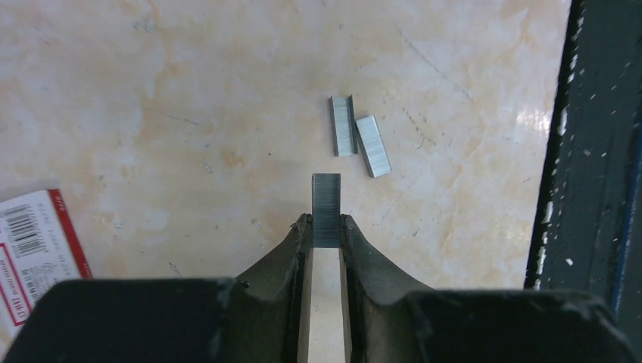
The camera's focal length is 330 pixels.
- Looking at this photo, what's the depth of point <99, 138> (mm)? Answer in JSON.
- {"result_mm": 180}
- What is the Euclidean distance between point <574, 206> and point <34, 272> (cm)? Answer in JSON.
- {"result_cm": 33.2}
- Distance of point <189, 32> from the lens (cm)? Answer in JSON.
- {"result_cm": 18.6}
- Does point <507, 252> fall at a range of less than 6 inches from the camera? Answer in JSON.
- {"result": false}
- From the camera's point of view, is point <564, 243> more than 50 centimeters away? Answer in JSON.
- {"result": false}
